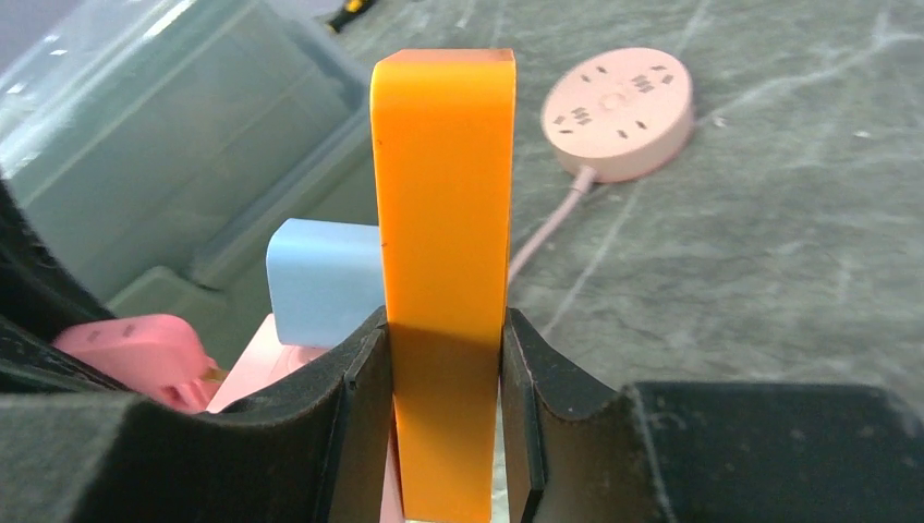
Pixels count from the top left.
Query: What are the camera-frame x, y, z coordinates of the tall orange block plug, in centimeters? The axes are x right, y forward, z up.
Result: (-0.5, 9.6, 3.4)
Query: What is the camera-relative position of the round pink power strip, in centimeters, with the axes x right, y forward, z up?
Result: (10.0, 32.2, 10.1)
